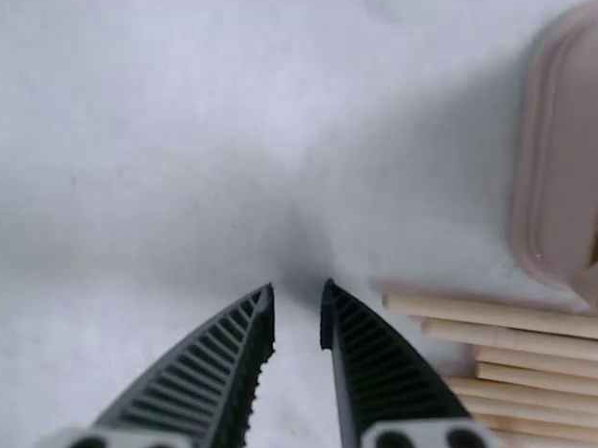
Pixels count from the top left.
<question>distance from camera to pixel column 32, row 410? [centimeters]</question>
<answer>15.2</answer>
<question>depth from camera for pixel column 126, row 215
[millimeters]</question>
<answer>134</answer>
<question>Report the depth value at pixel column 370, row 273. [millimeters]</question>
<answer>135</answer>
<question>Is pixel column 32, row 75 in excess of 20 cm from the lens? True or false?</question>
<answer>false</answer>
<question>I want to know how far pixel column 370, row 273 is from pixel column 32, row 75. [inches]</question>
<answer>4.6</answer>
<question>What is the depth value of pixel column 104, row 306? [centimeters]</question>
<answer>14.2</answer>
